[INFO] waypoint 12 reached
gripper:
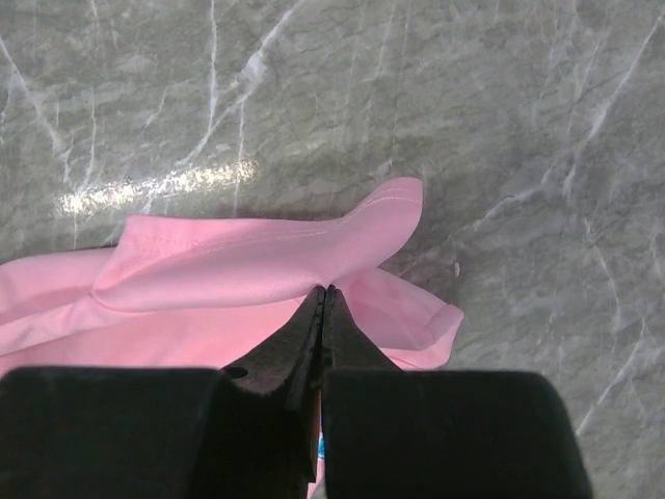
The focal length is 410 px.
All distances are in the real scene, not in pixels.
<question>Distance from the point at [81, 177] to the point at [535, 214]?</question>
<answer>Approximately 0.304 meters.</answer>
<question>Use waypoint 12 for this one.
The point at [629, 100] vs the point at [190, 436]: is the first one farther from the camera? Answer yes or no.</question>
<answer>Yes.</answer>
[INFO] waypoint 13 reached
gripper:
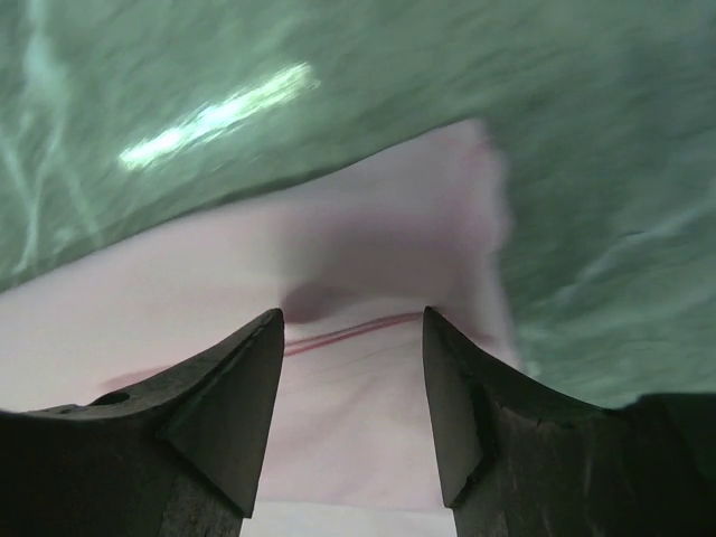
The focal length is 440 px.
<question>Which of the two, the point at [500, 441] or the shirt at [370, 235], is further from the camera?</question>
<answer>The shirt at [370, 235].</answer>
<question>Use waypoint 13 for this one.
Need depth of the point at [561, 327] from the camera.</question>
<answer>Approximately 0.148 meters.</answer>
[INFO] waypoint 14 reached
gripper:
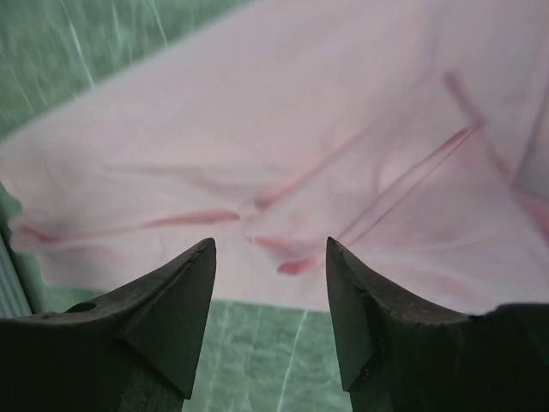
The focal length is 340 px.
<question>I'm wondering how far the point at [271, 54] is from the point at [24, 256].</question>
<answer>Approximately 0.519 meters.</answer>
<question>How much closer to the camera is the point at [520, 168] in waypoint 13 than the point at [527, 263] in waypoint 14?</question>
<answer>0.066 meters.</answer>
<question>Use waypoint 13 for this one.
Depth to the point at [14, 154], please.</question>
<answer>Approximately 0.145 meters.</answer>
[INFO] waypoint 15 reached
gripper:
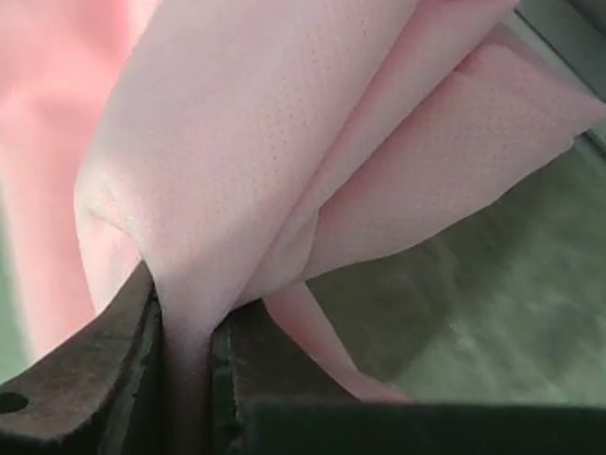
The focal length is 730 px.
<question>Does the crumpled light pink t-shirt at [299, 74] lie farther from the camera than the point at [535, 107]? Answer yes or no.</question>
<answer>No.</answer>
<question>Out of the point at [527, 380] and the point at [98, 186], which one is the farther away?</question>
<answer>The point at [527, 380].</answer>
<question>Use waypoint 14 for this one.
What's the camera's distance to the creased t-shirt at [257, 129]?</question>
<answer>Approximately 0.251 meters.</answer>
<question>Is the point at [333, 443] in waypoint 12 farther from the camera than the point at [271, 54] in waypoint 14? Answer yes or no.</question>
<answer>No.</answer>
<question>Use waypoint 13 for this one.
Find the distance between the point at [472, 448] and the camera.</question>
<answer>Approximately 0.077 meters.</answer>
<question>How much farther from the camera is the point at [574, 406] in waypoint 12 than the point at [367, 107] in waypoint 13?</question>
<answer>0.169 meters.</answer>
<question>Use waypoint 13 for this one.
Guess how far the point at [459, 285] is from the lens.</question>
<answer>Approximately 0.145 meters.</answer>
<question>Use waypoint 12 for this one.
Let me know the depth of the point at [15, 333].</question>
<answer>Approximately 0.264 meters.</answer>
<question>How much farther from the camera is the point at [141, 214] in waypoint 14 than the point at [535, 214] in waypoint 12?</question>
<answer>0.075 meters.</answer>
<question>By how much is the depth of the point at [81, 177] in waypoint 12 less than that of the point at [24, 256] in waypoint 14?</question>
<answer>0.247 meters.</answer>
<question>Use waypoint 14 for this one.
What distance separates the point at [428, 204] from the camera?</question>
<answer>Approximately 0.208 meters.</answer>
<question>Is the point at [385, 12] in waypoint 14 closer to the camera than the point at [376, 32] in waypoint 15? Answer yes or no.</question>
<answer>No.</answer>
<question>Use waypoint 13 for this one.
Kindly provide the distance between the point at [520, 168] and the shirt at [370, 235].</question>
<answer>Approximately 0.049 meters.</answer>
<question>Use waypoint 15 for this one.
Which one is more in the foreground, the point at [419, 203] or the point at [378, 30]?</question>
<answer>The point at [378, 30].</answer>
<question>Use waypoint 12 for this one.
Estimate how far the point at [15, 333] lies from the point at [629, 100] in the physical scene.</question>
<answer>Approximately 0.425 meters.</answer>
